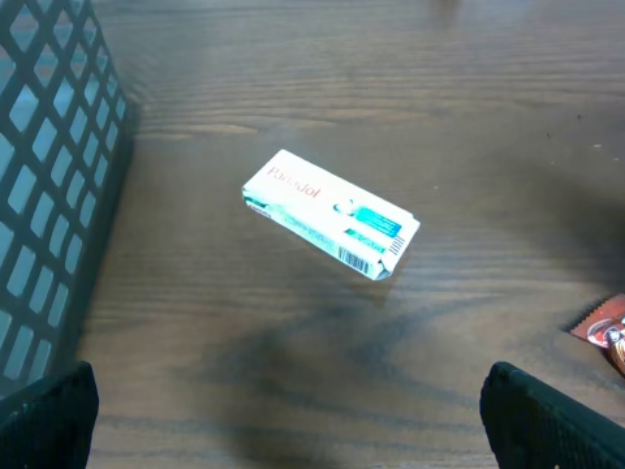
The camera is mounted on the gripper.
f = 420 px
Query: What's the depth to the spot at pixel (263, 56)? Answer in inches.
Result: 17.7 in
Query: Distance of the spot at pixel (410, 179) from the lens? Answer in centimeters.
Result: 35.5 cm
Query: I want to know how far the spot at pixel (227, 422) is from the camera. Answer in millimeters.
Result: 259 mm
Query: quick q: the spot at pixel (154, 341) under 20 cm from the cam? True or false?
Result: False
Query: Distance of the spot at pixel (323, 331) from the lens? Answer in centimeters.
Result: 28.9 cm
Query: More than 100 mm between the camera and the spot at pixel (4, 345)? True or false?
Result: True
